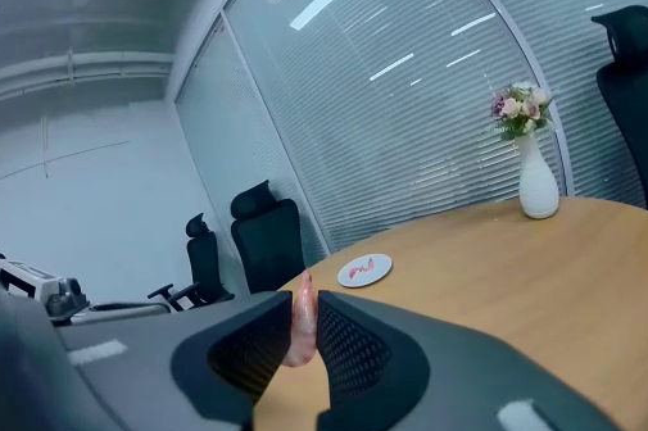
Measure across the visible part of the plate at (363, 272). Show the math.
Actual span ~ 15.4 cm
Opposite edges: (337, 280), (392, 261)
Span in the image = sqrt((392 - 337)**2 + (280 - 261)**2) = 58 px
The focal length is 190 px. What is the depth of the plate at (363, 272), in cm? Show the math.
Depth = focal length * actual span / span in the image = 190 * 15.4 / 58 = 50.4 cm
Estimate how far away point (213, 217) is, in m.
1.714
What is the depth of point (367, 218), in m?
0.858
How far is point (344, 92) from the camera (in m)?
0.743
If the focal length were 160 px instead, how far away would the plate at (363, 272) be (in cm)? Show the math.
Depth = focal length * actual span / span in the image = 160 * 15.4 / 58 = 42.5 cm
